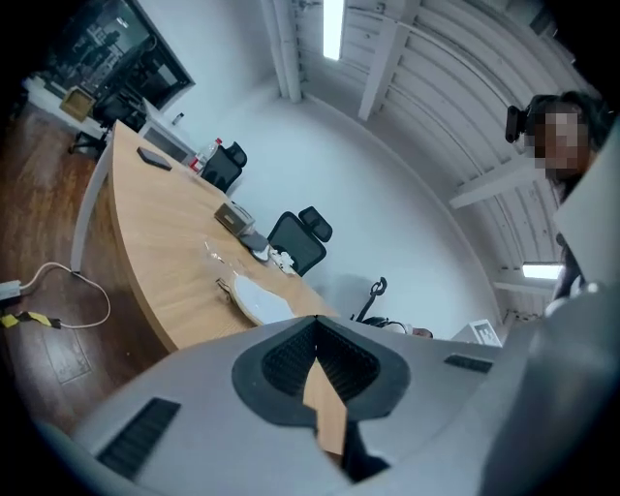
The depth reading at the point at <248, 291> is 27.2 cm.
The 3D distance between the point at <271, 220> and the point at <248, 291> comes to 157.2 cm.
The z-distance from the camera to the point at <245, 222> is 52.7 cm.
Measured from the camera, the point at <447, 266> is 166.2 cm away.
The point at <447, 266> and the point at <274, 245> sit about 232.0 cm from each other.
